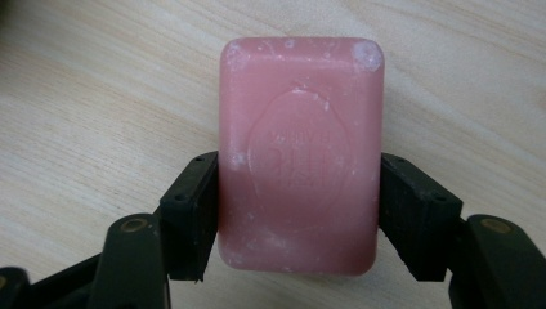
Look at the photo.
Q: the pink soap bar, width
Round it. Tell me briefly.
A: For the pink soap bar, the width is 5 cm.
